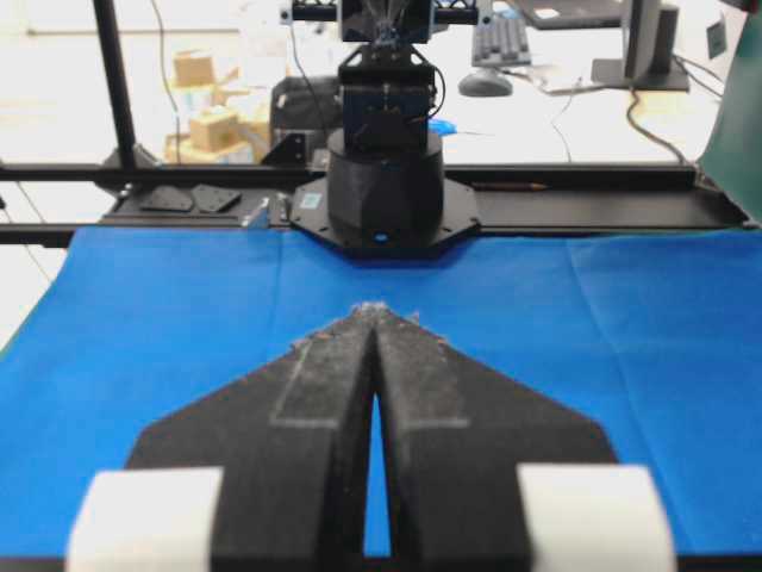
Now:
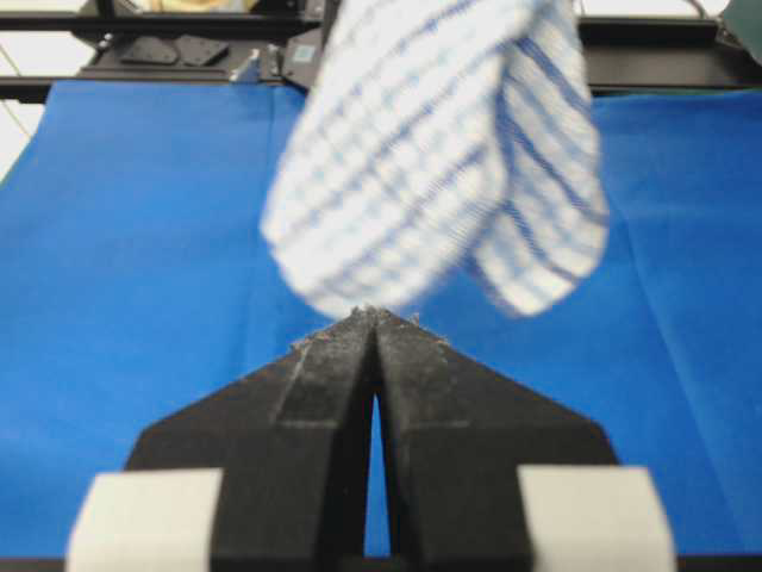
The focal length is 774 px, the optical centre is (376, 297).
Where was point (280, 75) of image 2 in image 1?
[288, 220]
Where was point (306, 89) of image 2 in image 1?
[313, 234]
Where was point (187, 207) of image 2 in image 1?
[198, 344]
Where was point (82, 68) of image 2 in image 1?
[104, 215]
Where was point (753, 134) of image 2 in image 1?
[733, 270]
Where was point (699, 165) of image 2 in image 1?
[684, 300]
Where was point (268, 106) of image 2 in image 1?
[277, 249]
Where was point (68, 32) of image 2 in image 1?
[91, 182]
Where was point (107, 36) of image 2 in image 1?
[128, 186]
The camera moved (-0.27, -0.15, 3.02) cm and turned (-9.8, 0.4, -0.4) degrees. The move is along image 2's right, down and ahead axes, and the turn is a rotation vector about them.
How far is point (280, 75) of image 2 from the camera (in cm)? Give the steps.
Match in image 1: (288, 220)
Lens distortion: small
Corrected for the turn = (288, 220) rotated by (9.8, -0.4, 0.4) degrees = (281, 82)
Shift in y = 82 - 75 = 7 px, too small to triangulate
Estimated depth ~ 79.1 cm
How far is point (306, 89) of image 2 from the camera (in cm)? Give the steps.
Match in image 1: (313, 234)
Lens distortion: small
Corrected for the turn = (313, 234) rotated by (9.8, -0.4, 0.4) degrees = (307, 97)
Shift in y = 97 - 89 = 8 px, too small to triangulate
Estimated depth ~ 75.6 cm
